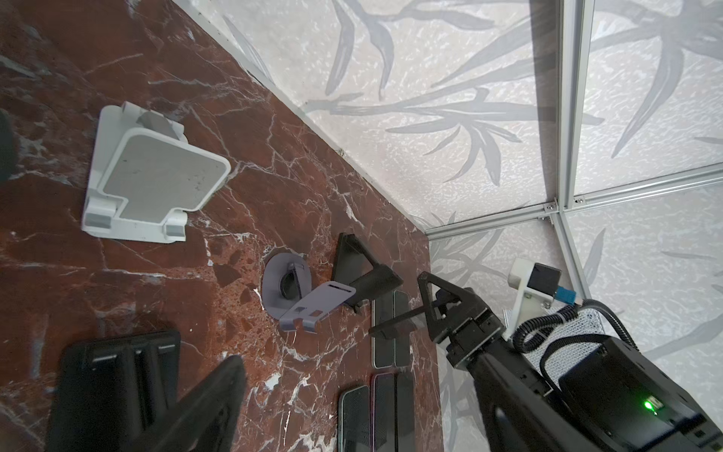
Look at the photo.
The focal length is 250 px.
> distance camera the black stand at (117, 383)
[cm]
About 16.9 centimetres from the camera.
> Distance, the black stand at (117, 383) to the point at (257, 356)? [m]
Looks like 0.135 metres.
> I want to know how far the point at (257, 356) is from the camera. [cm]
29.0 centimetres or so.
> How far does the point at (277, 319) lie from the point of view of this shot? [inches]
About 12.6 inches.
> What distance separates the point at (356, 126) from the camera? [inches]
I'd estimate 19.9 inches.
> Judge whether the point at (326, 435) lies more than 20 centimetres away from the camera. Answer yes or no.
Yes
